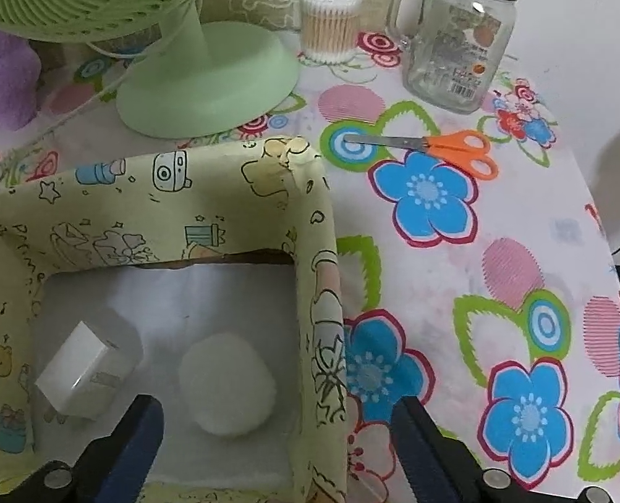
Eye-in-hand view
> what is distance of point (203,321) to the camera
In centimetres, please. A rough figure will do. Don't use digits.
twenty-one centimetres
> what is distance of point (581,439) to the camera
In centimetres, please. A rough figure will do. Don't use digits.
nineteen centimetres
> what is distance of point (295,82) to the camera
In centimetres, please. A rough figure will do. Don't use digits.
thirty-two centimetres
